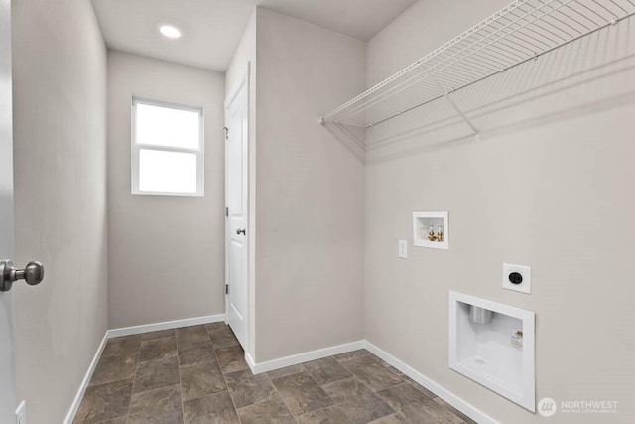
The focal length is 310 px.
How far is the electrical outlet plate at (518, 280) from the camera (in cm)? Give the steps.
Opposite edges: (516, 264), (516, 291)
Physical span: about 12.7 cm
Apparent span = 291 - 264 = 27 px
Distance = focal length * physical span / apparent span = 310 * 12.7 / 27 = 145.8 cm
